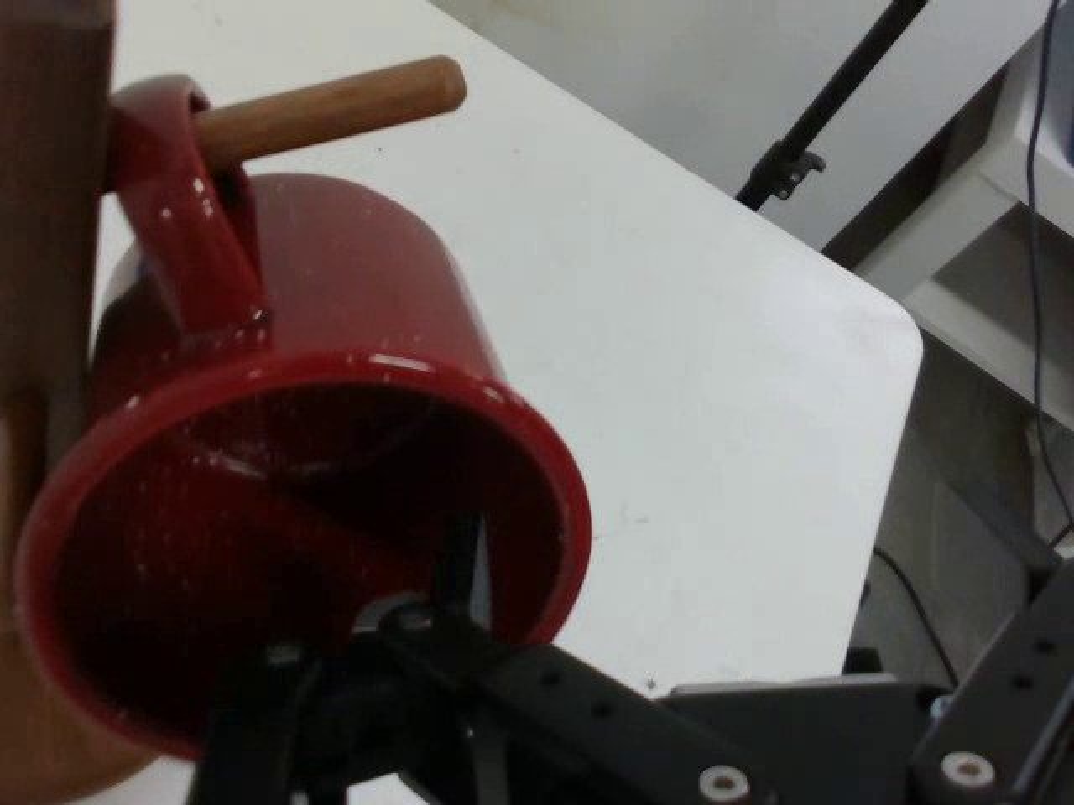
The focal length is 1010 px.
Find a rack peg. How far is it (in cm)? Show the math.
Location: (336, 103)
Opposite edges: (200, 143), (462, 76)
Apparent size = √((462 − 200)² + (143 − 76)²) = 270 px
Physical size ≈ 4.5 cm
Distance = focal length × physical size / apparent size = 1010 × 4.5 / 270 = 16.8 cm
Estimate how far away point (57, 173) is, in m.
0.156
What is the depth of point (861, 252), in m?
1.373
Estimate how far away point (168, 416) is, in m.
0.157
